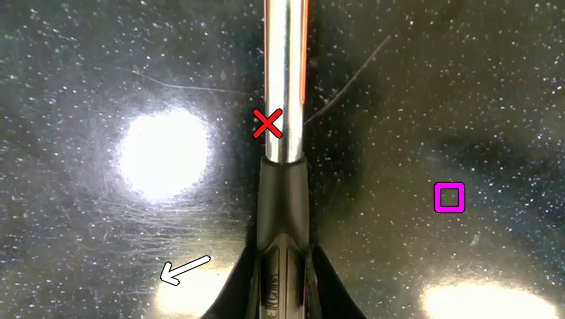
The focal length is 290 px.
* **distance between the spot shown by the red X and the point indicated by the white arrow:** 0.075 m
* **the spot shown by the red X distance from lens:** 0.091 m
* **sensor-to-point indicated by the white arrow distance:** 0.114 m
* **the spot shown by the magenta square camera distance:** 0.105 m
